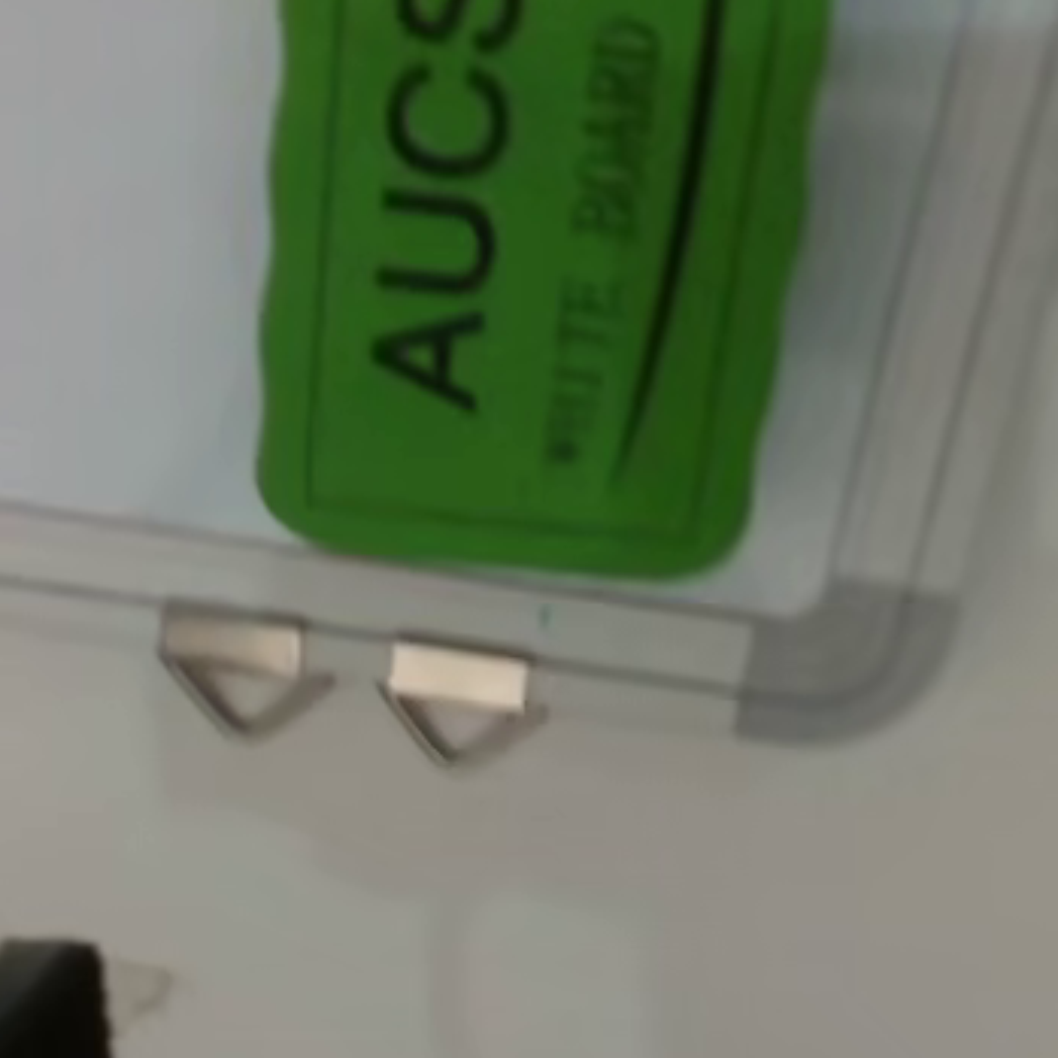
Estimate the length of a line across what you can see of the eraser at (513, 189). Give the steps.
Real span ≈ 5.8 cm
Edges: (269, 176), (805, 206)
Span in pixels = √((805 − 269)² + (206 − 176)²) = 537 px
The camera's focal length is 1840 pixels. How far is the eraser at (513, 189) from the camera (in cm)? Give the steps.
Depth = focal length × real span ÷ span in pixels = 1840 × 5.8 ÷ 537 = 19.9 cm
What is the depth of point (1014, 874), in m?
0.282
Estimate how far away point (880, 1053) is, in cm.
29.3
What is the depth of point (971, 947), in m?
0.287
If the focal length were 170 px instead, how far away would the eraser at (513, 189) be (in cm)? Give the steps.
Depth = focal length × real span ÷ span in pixels = 170 × 5.8 ÷ 537 = 1.8 cm
